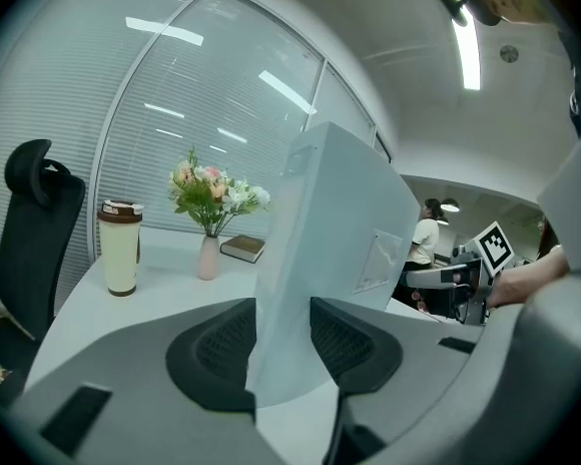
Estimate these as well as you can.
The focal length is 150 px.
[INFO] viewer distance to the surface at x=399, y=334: 4 cm
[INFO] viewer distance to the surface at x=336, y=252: 9 cm
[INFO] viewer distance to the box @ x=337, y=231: 9 cm
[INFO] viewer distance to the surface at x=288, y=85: 81 cm
